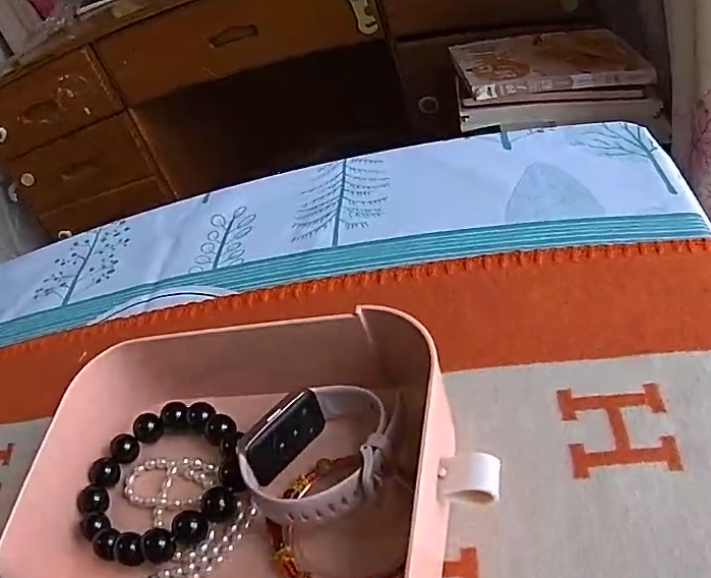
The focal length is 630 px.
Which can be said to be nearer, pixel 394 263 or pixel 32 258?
pixel 394 263

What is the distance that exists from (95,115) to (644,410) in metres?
1.131

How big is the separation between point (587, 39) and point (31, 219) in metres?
1.230

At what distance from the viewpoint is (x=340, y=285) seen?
1.123 feet

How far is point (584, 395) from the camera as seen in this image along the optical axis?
25.0cm

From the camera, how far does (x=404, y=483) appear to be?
0.235 metres

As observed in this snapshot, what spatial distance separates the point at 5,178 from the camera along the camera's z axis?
1.280 m

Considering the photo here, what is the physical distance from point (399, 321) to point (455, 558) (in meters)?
0.093

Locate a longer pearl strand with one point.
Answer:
(201, 557)

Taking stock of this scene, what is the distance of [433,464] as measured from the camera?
202 millimetres

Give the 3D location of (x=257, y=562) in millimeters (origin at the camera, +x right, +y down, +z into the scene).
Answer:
(-39, 107, 226)

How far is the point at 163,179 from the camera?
1.203 m

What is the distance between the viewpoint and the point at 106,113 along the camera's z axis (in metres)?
1.102

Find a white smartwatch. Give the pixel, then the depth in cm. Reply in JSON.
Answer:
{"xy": [312, 458], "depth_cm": 25.7}

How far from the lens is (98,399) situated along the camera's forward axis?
0.284 metres

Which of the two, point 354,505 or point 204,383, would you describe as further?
point 204,383

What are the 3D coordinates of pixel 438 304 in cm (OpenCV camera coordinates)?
(4.2, 0.7, 31.1)

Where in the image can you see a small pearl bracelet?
(166, 485)

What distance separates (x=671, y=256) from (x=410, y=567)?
225 millimetres

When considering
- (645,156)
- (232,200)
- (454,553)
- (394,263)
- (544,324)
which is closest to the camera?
(454,553)
